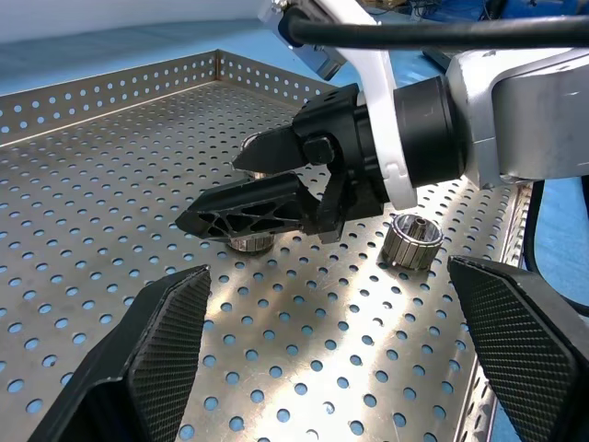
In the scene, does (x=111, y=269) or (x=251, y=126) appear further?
(x=251, y=126)

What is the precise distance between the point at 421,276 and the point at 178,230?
16.8 centimetres

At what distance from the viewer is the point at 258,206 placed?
0.16 metres

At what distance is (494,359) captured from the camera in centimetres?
8.2

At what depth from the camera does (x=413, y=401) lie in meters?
0.18

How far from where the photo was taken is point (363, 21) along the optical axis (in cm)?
13.6

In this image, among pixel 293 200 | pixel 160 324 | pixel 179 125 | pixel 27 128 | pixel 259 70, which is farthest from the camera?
pixel 259 70

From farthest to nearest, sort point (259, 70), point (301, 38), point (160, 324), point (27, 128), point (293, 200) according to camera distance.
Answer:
point (259, 70) → point (27, 128) → point (293, 200) → point (301, 38) → point (160, 324)

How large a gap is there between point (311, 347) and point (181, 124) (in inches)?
10.95

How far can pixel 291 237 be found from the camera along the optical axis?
256 mm

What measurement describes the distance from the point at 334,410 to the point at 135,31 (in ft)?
2.23

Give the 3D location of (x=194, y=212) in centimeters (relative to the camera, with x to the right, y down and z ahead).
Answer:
(-4.8, -0.6, 17.2)

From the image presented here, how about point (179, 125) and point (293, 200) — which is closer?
point (293, 200)

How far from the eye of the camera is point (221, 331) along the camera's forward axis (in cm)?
19.2

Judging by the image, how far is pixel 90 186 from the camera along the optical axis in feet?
0.90

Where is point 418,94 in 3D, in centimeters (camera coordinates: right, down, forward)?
(5.0, -5.4, 14.9)

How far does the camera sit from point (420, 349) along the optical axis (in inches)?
7.86

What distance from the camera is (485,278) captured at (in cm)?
8.7

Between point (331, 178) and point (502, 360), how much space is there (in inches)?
4.27

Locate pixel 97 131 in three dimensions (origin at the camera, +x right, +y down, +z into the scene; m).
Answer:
(-0.189, -0.088, 0.339)

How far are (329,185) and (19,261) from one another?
190 mm

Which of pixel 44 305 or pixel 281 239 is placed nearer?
pixel 44 305

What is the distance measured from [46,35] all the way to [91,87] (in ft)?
0.96
